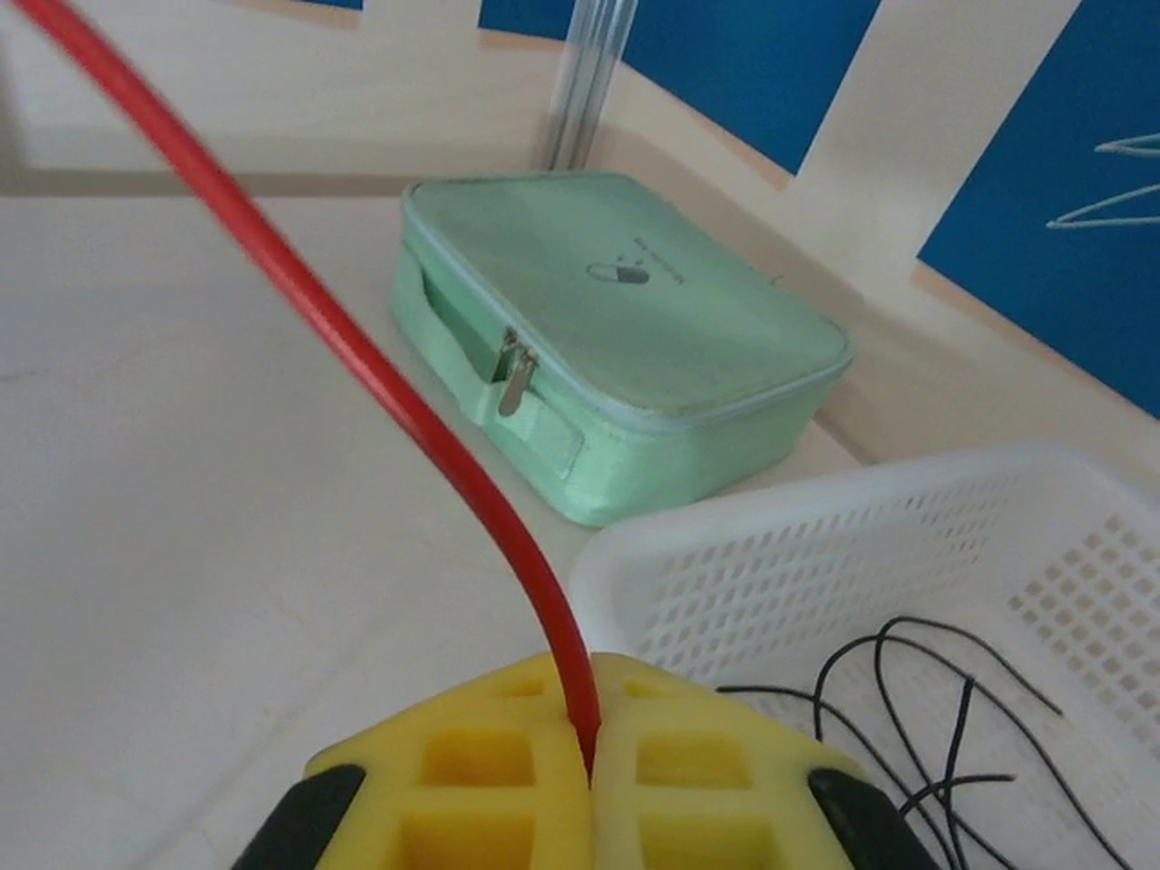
Distance of the white perforated plastic basket at (1021, 544) from the lens? Tell me briefly.
About 409 millimetres from the camera.
Tell me how wide the mint-green fabric zip case at (638, 370) is. Answer in a sentence.
I'd estimate 276 millimetres.
What's the depth of the mint-green fabric zip case at (638, 370) in this frame? Answer in a sentence.
It's about 365 millimetres away.
